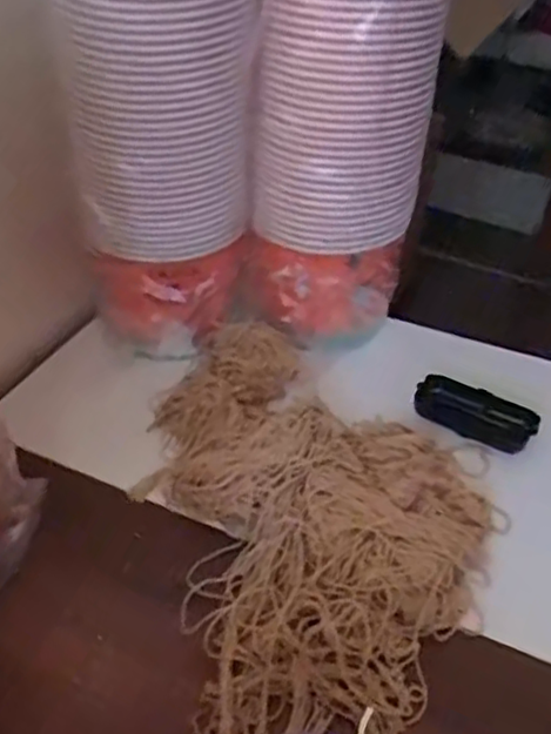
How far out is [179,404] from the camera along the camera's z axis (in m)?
0.65

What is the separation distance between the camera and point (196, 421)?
2.111ft

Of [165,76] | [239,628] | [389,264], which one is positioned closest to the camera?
[239,628]

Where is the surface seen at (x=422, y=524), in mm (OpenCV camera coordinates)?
(107, 114, 556)

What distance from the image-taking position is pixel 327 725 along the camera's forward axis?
1.590ft

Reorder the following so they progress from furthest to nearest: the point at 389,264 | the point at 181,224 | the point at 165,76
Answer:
the point at 389,264, the point at 181,224, the point at 165,76

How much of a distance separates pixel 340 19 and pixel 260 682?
49.2cm

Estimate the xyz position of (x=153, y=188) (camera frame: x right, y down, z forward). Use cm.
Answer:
(-10.6, -15.4, 64.0)

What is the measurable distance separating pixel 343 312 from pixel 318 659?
348 millimetres

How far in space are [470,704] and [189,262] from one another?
1.376ft

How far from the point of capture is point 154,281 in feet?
2.25

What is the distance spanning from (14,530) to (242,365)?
0.24 m

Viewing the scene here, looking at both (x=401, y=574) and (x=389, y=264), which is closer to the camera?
(x=401, y=574)

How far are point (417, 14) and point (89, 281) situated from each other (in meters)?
0.37

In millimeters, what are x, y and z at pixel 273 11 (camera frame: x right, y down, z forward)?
(-2, -286, 588)

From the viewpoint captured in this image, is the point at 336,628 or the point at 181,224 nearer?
the point at 336,628

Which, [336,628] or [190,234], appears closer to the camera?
[336,628]

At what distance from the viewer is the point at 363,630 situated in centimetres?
51.9

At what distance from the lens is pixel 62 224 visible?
0.66 metres

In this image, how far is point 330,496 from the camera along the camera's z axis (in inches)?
22.54

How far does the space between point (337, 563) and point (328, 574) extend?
0.41 inches

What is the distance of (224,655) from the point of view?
50.3 centimetres

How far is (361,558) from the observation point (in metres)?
0.54
